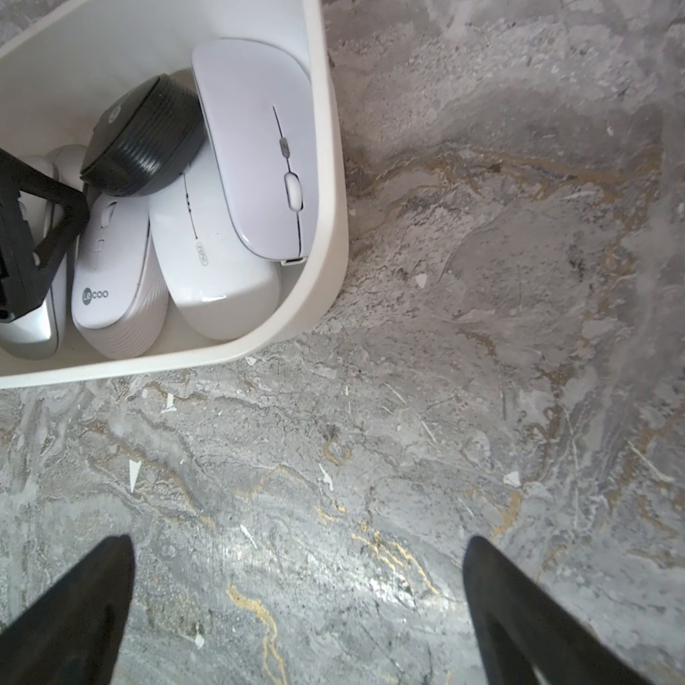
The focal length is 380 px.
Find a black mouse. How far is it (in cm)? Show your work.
Pixel: (146, 141)
Edge pixels: (105, 192), (185, 88)
Size in the image = sqrt((185 - 105)**2 + (192 - 88)**2) = 131 px
Physical size ~ 6.1 cm
Distance from the camera = focal length * physical size / size in the image = 380 * 6.1 / 131 = 17.7 cm
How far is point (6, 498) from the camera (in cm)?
28.5
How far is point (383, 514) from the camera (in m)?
0.178
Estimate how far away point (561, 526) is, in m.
0.152
